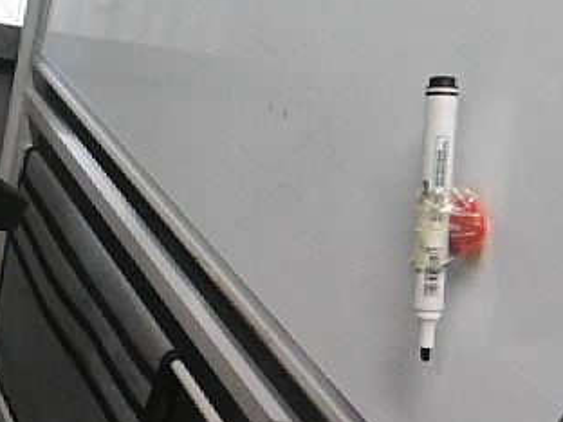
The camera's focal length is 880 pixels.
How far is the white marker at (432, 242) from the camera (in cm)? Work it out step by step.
Real span ≈ 13.5 cm
Opposite edges: (425, 359), (443, 77)
Apparent span = √((443 - 425)² + (359 - 77)²) = 283 px
Distance from the camera = focal length × real span / apparent span = 880 × 13.5 / 283 = 42.0 cm
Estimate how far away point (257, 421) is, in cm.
57.5
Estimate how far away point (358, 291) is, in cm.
49.6
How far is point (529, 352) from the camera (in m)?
0.395
